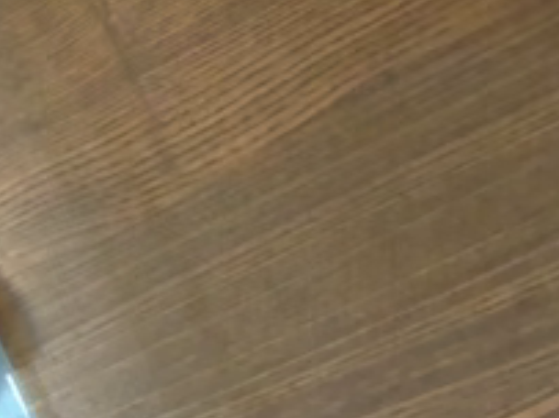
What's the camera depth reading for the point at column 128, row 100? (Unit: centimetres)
32.9
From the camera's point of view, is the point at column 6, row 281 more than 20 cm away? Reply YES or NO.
YES
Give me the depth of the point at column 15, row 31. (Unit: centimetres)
33.4
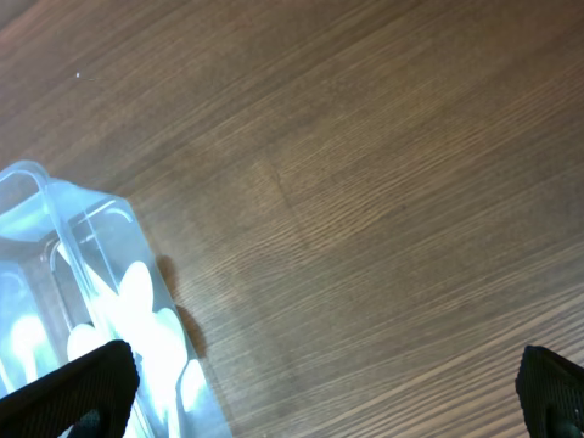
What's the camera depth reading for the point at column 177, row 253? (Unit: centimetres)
36.4
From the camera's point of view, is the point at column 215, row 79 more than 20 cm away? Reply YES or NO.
YES
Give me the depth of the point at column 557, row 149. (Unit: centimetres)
27.7
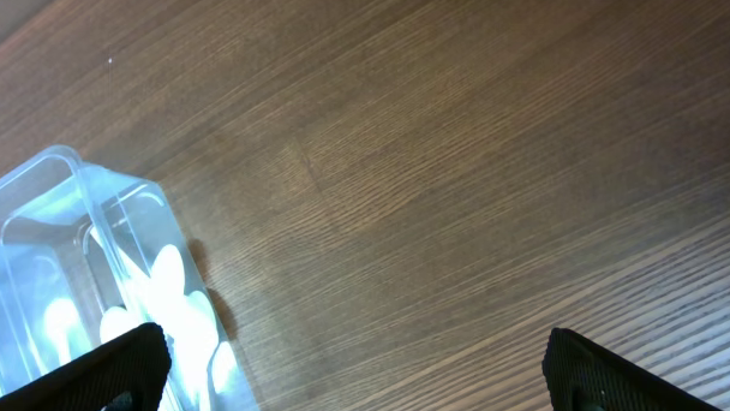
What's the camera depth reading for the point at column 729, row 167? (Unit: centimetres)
27.8
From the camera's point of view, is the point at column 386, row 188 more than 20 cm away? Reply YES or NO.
YES
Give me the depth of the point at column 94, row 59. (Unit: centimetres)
39.2
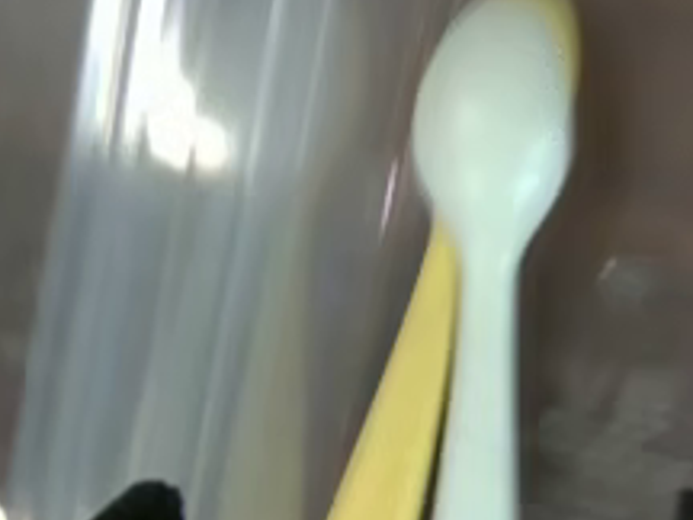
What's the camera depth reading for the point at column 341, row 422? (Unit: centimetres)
25.0
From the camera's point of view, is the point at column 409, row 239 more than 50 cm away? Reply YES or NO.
NO
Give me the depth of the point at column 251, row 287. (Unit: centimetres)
25.6
